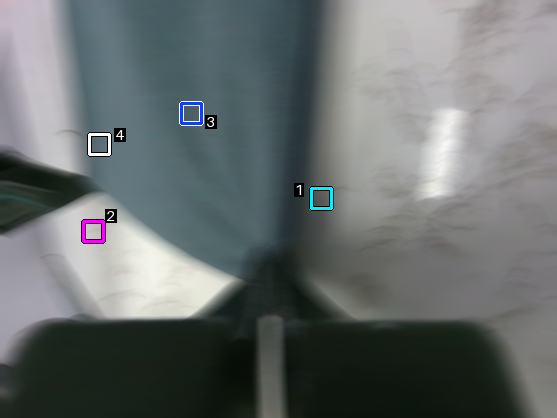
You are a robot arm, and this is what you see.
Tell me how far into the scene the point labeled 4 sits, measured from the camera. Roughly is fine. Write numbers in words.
ten inches
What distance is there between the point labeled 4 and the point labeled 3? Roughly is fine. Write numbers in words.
five inches
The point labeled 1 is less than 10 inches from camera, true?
yes
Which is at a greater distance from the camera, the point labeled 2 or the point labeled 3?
the point labeled 2
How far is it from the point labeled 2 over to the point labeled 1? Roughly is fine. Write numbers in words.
fourteen inches
